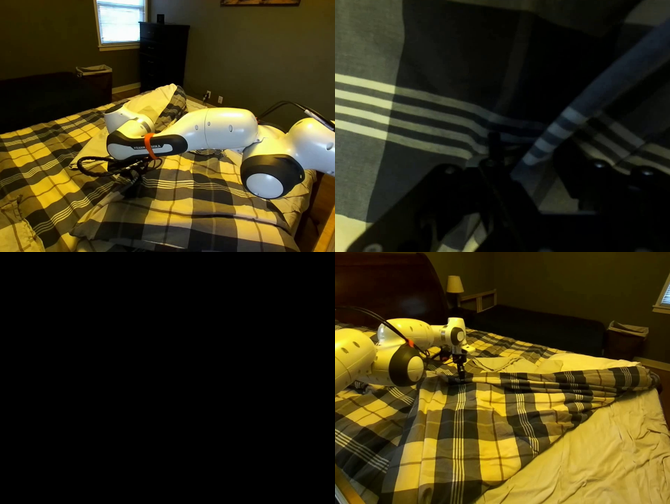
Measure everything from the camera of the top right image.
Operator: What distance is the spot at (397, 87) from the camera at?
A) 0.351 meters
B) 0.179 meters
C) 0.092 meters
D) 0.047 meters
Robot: B
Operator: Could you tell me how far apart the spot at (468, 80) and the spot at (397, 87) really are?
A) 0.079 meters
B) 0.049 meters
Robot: B
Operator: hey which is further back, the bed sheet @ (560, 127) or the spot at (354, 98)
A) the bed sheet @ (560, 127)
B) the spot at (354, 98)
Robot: B
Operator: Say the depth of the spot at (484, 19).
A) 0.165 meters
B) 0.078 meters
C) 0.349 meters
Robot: A
